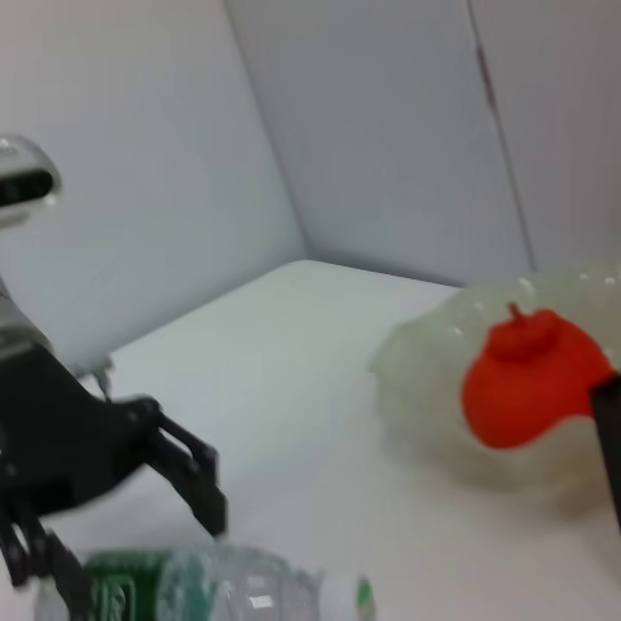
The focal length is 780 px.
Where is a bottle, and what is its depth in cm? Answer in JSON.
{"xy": [216, 582], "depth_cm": 38.3}
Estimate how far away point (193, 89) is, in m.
0.90
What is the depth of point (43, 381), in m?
0.39
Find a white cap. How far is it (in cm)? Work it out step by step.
Location: (346, 598)
Endpoints: (320, 598), (371, 598)
Apparent size = 371 - 320 = 51 px
True size: about 2.4 cm
Distance = focal length * true size / apparent size = 780 * 2.4 / 51 = 36.7 cm
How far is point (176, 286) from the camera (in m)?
0.95
